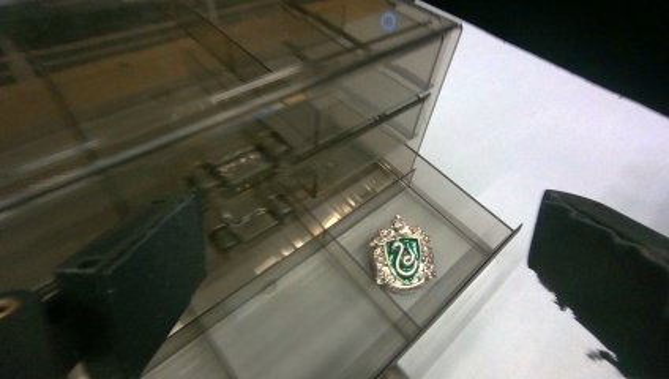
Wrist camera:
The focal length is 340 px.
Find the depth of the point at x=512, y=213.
0.220 metres
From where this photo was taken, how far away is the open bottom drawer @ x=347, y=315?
0.167 metres
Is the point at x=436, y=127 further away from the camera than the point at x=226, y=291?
Yep
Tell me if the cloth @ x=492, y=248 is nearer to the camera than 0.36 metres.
I can't find the cloth in this picture.
